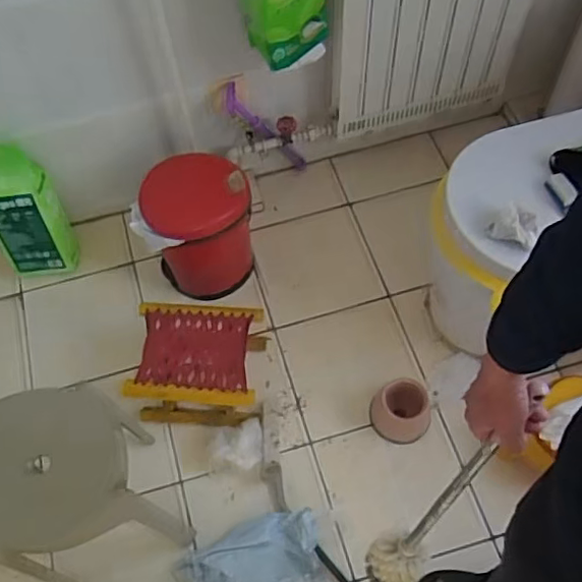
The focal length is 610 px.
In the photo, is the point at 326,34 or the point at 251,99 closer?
the point at 326,34

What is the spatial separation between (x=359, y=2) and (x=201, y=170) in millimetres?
471

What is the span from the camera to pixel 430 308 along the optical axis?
4.833 feet

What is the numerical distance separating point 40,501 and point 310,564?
0.547m

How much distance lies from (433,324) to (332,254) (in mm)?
314

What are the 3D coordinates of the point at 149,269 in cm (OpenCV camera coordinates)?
(-36.4, -5.3, 156.6)

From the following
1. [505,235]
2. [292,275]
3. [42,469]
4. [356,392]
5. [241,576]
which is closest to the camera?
[42,469]

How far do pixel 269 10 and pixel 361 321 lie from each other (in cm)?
71.3

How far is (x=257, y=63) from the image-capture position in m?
1.411

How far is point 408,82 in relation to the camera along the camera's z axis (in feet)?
4.917

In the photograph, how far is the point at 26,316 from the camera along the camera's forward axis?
147.5 centimetres

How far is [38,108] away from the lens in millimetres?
1353

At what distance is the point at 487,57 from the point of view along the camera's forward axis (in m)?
1.527

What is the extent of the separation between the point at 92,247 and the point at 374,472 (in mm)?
909

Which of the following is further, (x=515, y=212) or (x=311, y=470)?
(x=311, y=470)

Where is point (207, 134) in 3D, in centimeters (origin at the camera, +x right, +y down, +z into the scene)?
(-21.3, -39.0, 156.7)

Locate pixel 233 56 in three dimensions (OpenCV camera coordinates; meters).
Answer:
(-0.128, -0.513, 1.383)

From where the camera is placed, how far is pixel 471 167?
3.833 ft

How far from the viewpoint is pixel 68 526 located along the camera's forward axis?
857 millimetres

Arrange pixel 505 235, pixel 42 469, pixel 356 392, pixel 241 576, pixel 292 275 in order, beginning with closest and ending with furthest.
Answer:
pixel 42 469 < pixel 505 235 < pixel 241 576 < pixel 356 392 < pixel 292 275

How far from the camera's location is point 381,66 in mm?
1447

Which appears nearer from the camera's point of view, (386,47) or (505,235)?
(505,235)

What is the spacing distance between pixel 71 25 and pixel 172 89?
0.258 meters
